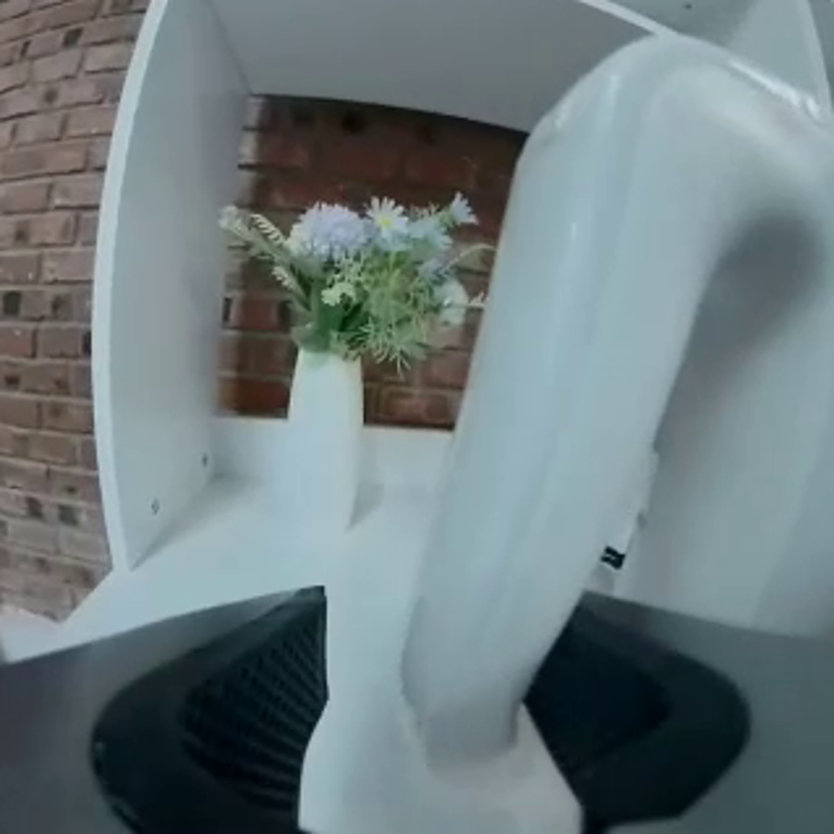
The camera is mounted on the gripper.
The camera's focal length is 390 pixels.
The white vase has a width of 2.6 inches.
